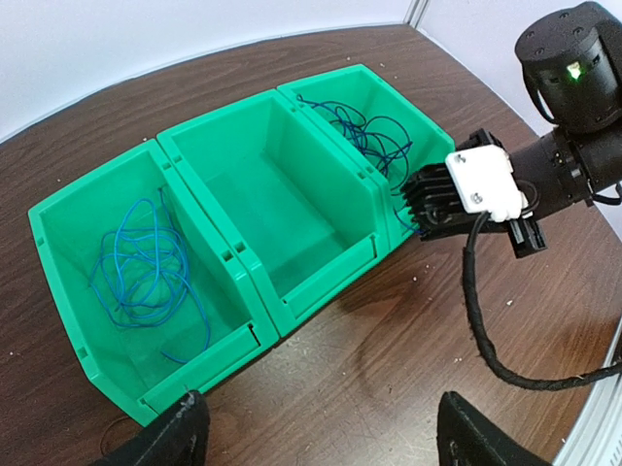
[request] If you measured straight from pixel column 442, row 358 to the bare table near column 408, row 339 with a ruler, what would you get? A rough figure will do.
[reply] My estimate is 4cm.
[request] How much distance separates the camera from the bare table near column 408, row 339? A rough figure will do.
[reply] Somewhere near 28cm.
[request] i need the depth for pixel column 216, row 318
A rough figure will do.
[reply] Around 25cm.
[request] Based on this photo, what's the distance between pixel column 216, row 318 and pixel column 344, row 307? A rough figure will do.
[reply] Around 11cm, point to point.
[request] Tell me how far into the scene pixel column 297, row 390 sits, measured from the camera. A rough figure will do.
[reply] 24cm from the camera.
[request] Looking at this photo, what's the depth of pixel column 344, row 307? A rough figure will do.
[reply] 28cm.
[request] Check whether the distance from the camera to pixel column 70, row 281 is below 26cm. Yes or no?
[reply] Yes
